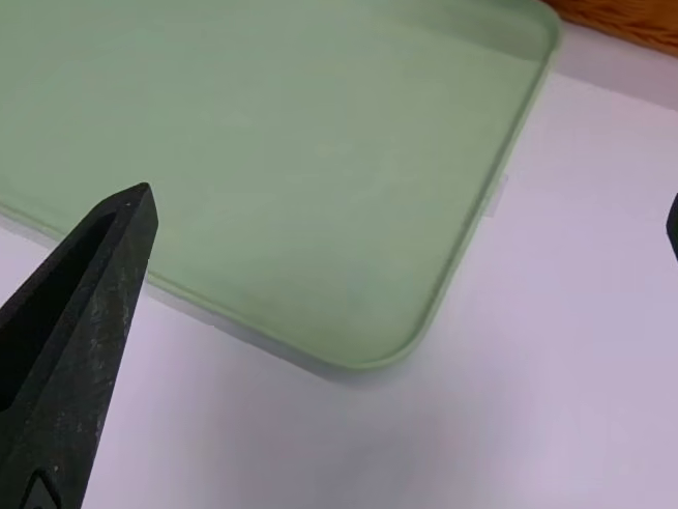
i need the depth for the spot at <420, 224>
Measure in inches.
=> 13.4 inches
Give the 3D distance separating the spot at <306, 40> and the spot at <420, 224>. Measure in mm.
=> 149 millimetres
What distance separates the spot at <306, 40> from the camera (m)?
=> 0.411 metres
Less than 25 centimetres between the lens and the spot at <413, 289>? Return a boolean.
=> false
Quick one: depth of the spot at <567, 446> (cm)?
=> 28.4 centimetres
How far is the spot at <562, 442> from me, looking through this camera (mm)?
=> 285 millimetres
